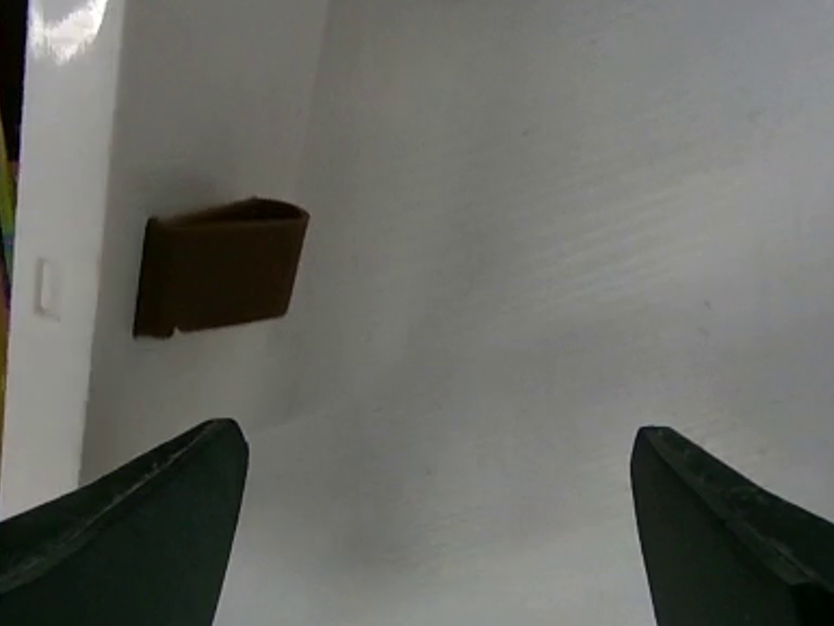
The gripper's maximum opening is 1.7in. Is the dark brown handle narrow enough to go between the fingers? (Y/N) Y
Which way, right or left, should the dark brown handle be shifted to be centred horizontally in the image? Right
